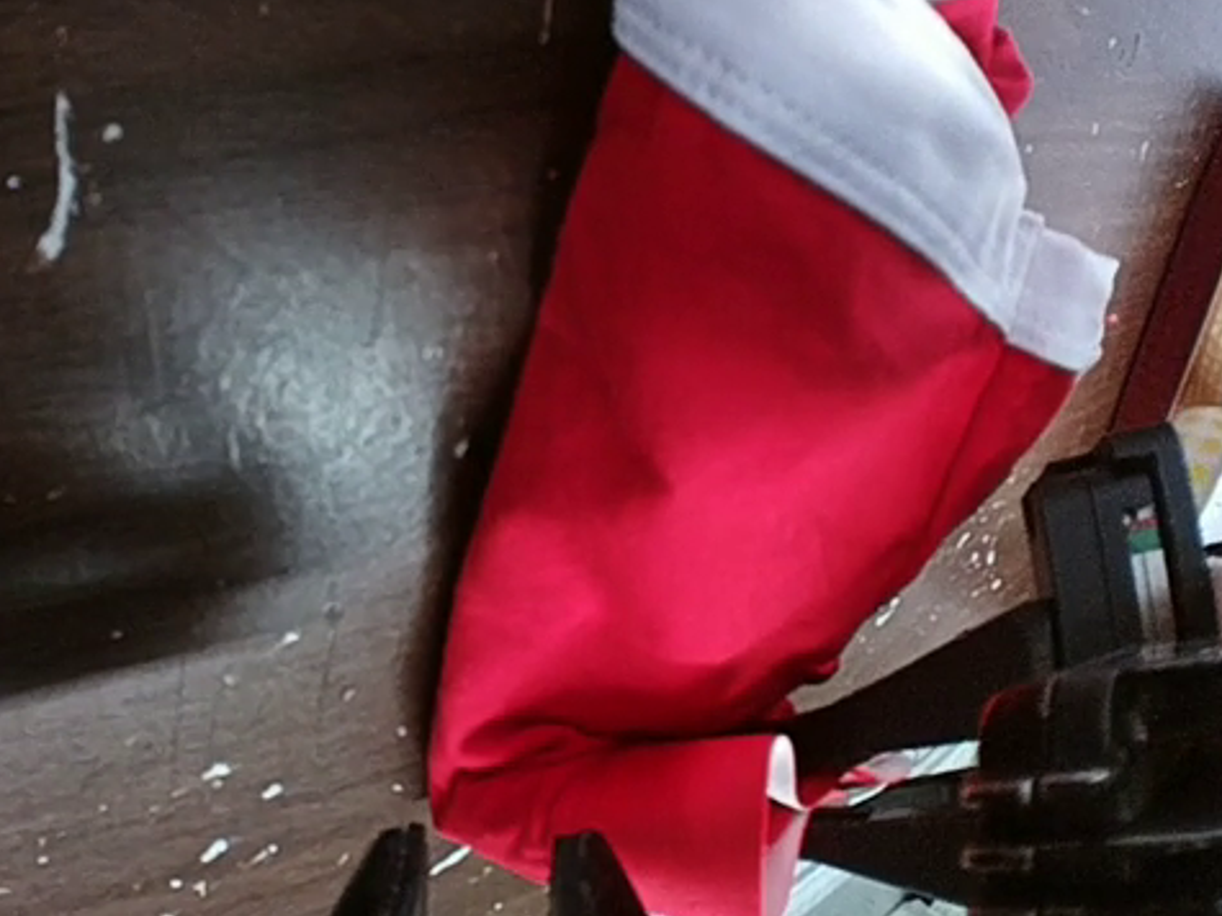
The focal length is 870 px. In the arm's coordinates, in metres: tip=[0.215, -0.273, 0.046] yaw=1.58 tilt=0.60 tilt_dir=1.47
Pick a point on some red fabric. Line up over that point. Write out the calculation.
Red fabric: at (767, 407)
Spot straight below the gripper: (345, 671)
Offset right in the picture ≈ 0.045 m
Offset up in the picture ≈ 0.044 m
Picture right, in the arm's axes = (cos(yaw), sin(yaw)) = (cos(1.58), sin(1.58)) = (-0.009, 1.000)
Picture up, in the arm's axes = (-sin(yaw), cos(yaw)) = (-1.000, -0.009)
Move = offset right × picture right + offset up × picture up = 0.045 × (-0.009, 1.000) + 0.044 × (-1.000, -0.009) = (-0.044, 0.045) m
Goal = tip + move = (0.215, -0.273) + (-0.044, 0.045) = (0.171, -0.228) m
Length of the move = √((-0.044)² + 0.045²) = 0.063 m
Already lined up (within 0.02 m)? 0.063 ≥ 0.02, so no
